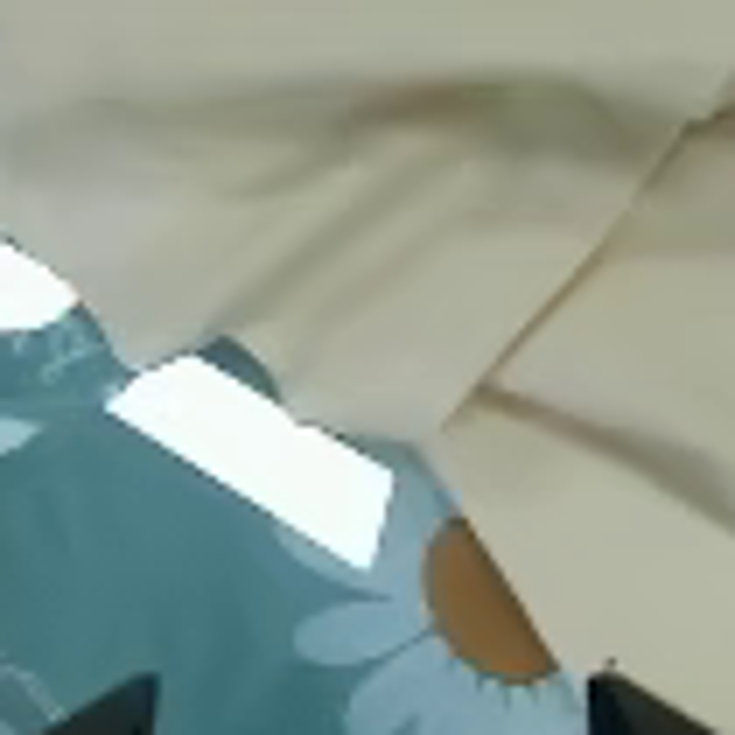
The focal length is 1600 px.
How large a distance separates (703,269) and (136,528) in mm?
175

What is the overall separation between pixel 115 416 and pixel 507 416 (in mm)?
117

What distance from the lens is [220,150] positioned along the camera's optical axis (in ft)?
1.165

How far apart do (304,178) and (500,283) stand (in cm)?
5.1

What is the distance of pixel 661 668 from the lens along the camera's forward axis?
329 millimetres

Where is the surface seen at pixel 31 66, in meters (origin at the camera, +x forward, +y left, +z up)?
(0.376, 0.078, 0.070)

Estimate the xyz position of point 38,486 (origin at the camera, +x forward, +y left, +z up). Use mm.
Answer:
(430, 88, -32)

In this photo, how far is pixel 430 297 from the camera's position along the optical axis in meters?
0.338

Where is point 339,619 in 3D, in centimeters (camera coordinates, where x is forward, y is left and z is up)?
(38.2, 0.7, -6.0)

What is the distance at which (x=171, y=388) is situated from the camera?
393mm

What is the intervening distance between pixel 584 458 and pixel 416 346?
1.72 inches

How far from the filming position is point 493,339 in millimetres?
331

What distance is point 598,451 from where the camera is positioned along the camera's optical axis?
1.064 ft

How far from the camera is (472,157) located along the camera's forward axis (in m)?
0.324

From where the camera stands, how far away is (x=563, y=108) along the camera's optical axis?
1.020 ft

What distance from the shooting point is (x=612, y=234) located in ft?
1.032

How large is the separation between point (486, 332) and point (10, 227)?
132 mm

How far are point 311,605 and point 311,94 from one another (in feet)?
0.408
